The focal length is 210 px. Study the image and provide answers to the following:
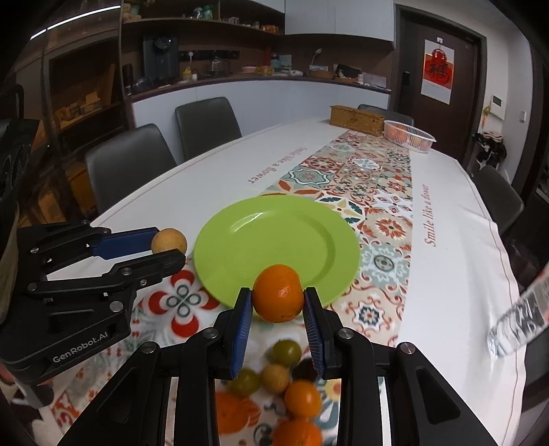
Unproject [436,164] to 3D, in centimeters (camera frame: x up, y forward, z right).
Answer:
(28.2, 62.4, 62.6)

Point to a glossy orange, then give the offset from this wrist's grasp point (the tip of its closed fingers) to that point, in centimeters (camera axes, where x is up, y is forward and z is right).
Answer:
(279,293), offset (0.7, -2.4, 0.0)

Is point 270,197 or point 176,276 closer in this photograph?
point 176,276

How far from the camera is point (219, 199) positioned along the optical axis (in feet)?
1.262

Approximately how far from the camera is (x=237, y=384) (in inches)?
5.66

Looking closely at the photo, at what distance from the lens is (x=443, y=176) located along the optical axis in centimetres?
53.9

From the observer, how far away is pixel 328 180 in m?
0.444

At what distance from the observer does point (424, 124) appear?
155.8cm

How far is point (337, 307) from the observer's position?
0.222 metres

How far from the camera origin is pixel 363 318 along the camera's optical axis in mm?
210

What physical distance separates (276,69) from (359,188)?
2152mm

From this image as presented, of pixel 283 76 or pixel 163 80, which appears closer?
pixel 163 80

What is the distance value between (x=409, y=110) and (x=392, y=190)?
196.7 cm

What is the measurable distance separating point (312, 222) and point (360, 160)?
353 millimetres

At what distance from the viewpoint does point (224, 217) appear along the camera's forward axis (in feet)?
1.025

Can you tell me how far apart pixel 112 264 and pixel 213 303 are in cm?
19.6

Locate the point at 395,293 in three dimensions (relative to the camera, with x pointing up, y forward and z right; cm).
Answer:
(-7.3, 23.1, 14.8)
